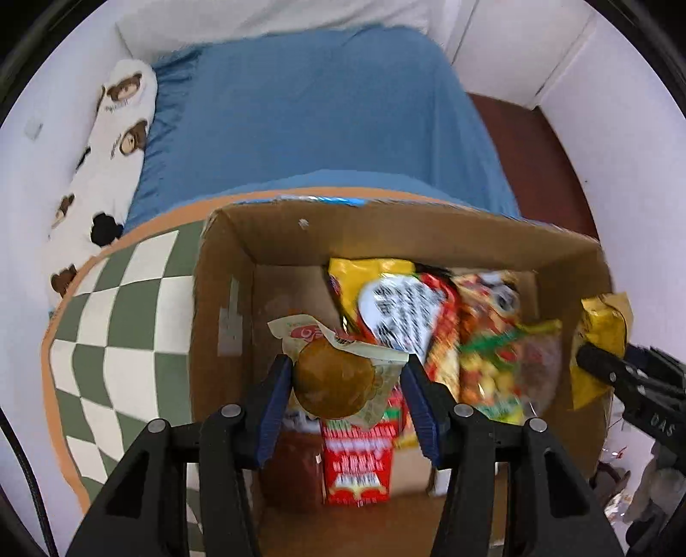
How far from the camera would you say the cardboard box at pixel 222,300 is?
14.8 cm from the camera.
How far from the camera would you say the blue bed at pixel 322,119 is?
65.4 cm from the camera.
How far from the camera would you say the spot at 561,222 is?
116.4 cm from the camera.
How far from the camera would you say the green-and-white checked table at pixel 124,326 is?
20.3 cm from the camera.
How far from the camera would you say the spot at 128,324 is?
20.4 cm from the camera.
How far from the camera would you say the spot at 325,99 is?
66.7 cm from the camera.
